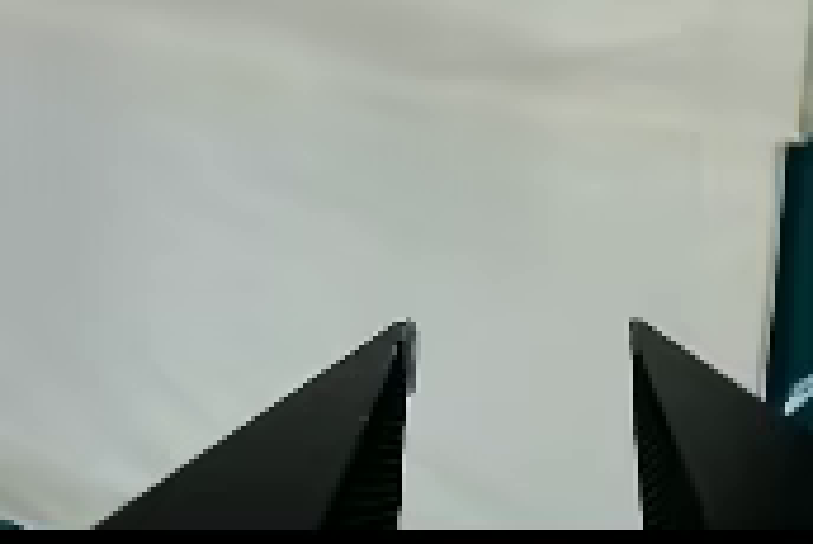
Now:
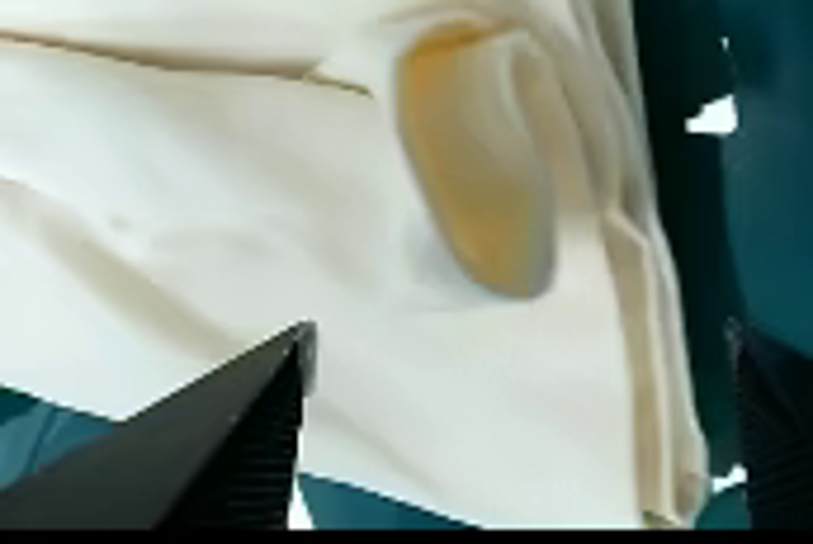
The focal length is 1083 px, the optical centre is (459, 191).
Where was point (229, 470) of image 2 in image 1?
on the gripper
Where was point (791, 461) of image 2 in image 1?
on the gripper
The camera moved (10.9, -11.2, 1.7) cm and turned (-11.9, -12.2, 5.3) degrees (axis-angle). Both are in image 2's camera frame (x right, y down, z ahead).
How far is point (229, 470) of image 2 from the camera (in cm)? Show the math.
Match in image 1: it moves with the camera, so can't triangulate
Estimated depth ≈ 13.3 cm
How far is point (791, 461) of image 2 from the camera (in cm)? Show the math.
Match in image 1: it moves with the camera, so can't triangulate
Estimated depth ≈ 13.7 cm
